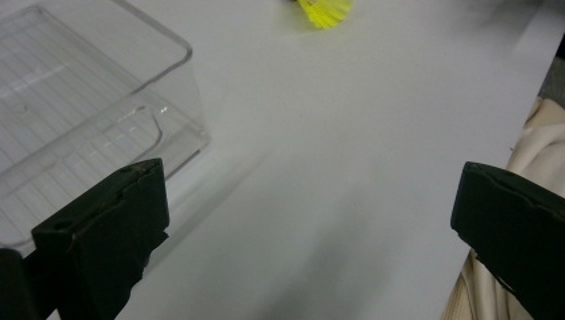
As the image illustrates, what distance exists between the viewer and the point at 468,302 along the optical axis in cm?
18.6

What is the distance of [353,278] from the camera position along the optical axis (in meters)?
0.173

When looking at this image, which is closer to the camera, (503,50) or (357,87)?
(357,87)

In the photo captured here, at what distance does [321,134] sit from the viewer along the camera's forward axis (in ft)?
0.735

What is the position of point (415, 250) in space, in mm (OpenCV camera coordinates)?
(85, 58, 185)

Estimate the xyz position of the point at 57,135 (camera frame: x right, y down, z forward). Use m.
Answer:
(-0.164, -0.018, 0.209)

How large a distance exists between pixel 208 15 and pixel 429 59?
0.222 metres

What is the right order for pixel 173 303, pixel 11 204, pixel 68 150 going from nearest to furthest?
pixel 173 303 → pixel 11 204 → pixel 68 150

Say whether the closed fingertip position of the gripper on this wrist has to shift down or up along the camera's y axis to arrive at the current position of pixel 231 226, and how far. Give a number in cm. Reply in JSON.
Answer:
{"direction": "down", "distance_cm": 3.4}

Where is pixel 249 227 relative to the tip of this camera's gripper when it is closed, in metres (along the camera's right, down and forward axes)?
(-0.030, 0.035, 0.070)

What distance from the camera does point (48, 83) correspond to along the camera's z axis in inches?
9.16

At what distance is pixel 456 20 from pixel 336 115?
202 millimetres

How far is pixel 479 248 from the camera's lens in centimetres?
7.9

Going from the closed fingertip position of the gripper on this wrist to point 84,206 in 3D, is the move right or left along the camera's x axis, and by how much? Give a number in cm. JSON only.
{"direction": "left", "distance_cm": 5.3}

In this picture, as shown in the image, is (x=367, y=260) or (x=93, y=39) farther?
(x=93, y=39)

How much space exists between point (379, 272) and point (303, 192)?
2.69 inches

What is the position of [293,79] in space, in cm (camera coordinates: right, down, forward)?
(1.0, -7.0, 25.2)

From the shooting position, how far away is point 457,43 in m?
0.294

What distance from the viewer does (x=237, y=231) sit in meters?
0.182

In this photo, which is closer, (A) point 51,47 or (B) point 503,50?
(A) point 51,47

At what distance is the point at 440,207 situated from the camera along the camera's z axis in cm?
20.1

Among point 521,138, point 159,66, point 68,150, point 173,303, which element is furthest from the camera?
point 521,138

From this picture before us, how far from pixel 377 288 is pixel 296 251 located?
53mm

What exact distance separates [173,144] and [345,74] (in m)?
0.159

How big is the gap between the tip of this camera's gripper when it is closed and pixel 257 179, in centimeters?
9.2

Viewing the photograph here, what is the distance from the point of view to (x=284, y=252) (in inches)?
6.99

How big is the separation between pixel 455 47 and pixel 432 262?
0.224 m
